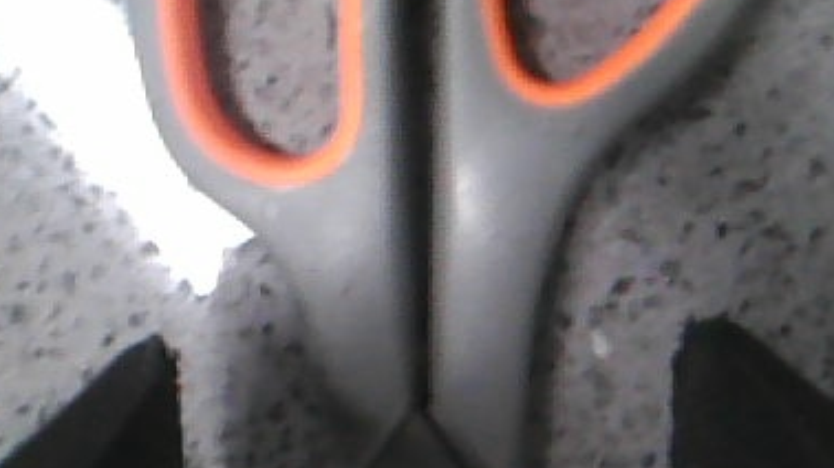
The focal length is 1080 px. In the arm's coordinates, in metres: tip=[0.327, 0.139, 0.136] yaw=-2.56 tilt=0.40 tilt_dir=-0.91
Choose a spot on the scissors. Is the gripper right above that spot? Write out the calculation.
Scissors: at (415, 279)
Where the gripper would land: (445, 387)
Error right in the picture ≈ -0.003 m
Error up in the picture ≈ 0.013 m
Picture right, in the arm's axes = (cos(yaw), sin(yaw)) = (cos(-2.56), sin(-2.56)) = (-0.836, -0.549)
Picture up, in the arm's axes = (-sin(yaw), cos(yaw)) = (0.549, -0.836)
Move = error right · picture right + error up · picture up = -0.003 · (-0.836, -0.549) + 0.013 · (0.549, -0.836) = (0.010, -0.009) m
New position = tip + move = (0.327, 0.139) + (0.010, -0.009) = (0.337, 0.130) m
Distance to move = √(0.010² + (-0.009)²) = 0.013 m
Lined up (within 0.02 m)? 0.013 < 0.02, so yes
